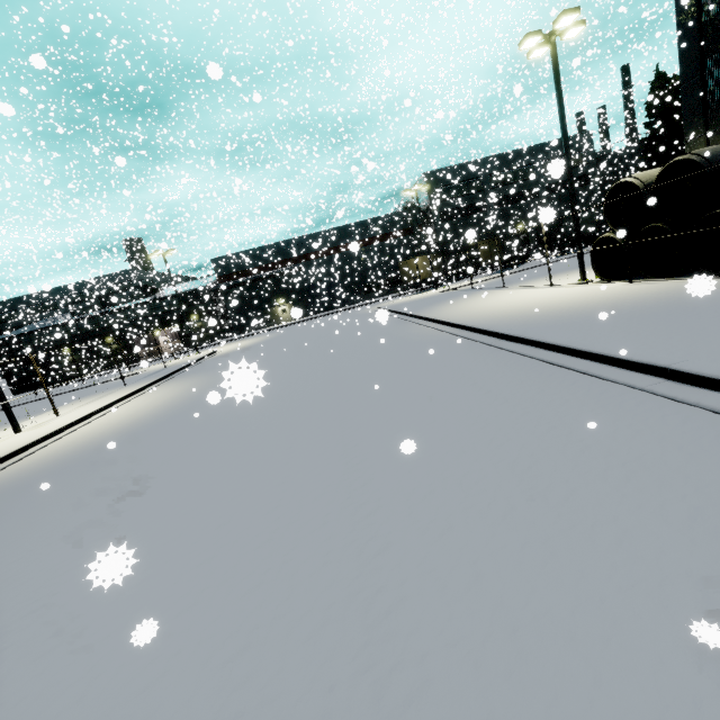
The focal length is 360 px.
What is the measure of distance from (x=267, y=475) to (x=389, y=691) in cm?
382

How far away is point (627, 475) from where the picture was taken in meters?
3.59

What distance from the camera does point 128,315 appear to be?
49625 mm

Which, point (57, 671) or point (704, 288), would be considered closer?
point (704, 288)

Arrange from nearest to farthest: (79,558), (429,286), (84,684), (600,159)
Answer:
(84,684), (79,558), (429,286), (600,159)

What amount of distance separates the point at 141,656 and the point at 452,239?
181 ft

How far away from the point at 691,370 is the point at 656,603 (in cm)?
381

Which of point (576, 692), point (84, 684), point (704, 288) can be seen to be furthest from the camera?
point (84, 684)

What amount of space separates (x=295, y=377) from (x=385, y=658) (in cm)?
1068

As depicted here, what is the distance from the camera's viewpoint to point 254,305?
168ft

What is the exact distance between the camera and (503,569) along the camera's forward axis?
114 inches

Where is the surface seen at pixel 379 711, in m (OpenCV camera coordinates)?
(0.12, 2.12, 2.17)

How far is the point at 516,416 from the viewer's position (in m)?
5.43

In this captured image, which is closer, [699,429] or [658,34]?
[699,429]

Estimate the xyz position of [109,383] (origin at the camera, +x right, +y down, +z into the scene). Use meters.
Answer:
(-20.52, 1.89, 29.52)

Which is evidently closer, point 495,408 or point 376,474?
point 376,474

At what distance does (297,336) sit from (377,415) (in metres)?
21.6

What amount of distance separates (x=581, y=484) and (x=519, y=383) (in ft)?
10.9

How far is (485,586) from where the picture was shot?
2801 mm

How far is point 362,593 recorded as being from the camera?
9.94 ft

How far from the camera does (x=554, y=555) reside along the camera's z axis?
2.91 meters

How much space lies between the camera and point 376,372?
34.0 ft

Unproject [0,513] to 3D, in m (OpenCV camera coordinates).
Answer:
(-7.09, 3.03, 7.11)
